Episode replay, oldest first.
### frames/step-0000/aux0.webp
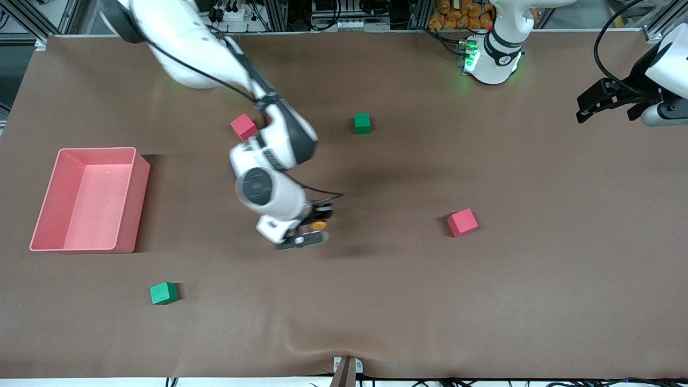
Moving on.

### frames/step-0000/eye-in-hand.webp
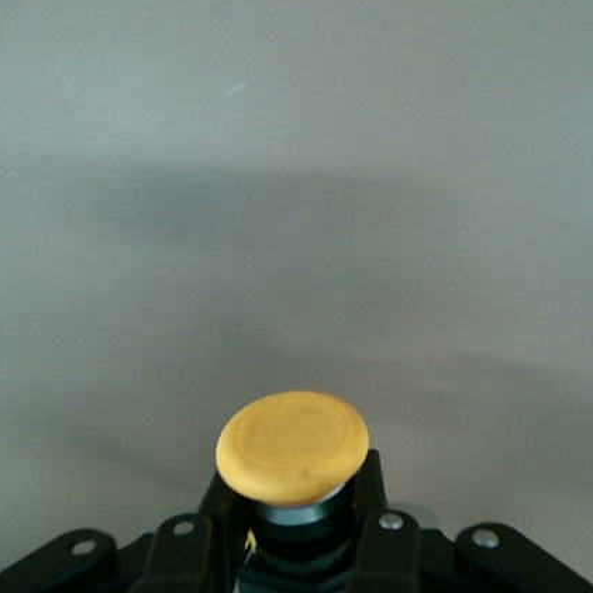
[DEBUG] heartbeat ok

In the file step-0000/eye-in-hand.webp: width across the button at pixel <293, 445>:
4 cm
